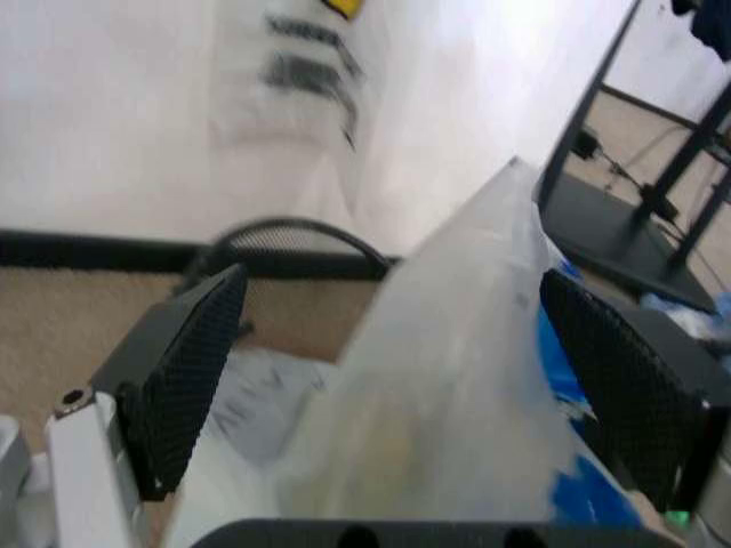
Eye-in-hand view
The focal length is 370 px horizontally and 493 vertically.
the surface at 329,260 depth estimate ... 71.0 cm.
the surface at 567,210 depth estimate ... 118.4 cm.
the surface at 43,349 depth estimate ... 47.9 cm.
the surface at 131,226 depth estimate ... 55.0 cm.
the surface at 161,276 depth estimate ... 59.9 cm.
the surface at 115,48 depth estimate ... 42.6 cm.
